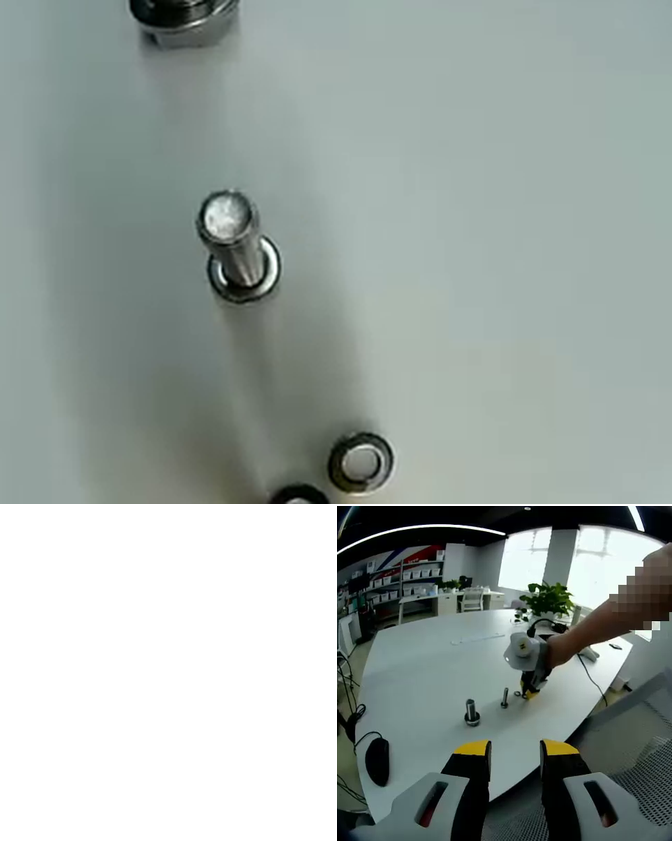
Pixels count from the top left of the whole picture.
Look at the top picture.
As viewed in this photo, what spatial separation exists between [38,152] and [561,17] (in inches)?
9.04

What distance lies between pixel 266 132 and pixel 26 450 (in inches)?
5.02

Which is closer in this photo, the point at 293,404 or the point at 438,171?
the point at 293,404

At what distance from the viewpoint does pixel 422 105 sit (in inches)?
5.60

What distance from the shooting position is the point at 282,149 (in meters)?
0.13

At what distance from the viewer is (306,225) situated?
0.418 feet

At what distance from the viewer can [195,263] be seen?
4.72 inches

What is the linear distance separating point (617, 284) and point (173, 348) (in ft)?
0.54

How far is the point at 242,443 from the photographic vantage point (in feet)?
0.37

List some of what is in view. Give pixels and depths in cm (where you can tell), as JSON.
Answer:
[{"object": "white worktop", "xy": [582, 159], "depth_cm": 15.3}, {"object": "thin stud", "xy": [233, 246]}]

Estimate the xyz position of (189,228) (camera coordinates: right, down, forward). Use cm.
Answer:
(-4.2, -0.8, 12.1)

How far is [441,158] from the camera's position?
5.50 inches

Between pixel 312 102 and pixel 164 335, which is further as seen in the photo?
pixel 312 102

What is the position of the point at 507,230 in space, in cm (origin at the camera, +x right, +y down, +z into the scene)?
(5.8, -0.9, 14.0)

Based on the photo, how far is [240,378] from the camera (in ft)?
0.38

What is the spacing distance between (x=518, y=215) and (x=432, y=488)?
95 mm

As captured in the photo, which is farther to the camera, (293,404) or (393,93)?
(393,93)

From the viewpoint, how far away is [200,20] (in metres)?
0.12
